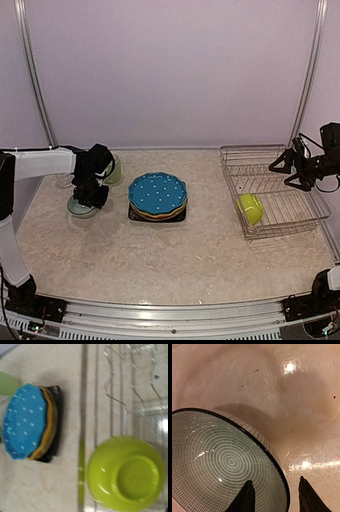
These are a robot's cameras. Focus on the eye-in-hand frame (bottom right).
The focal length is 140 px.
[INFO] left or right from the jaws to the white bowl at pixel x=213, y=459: Left
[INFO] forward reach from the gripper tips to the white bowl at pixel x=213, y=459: 3.7cm
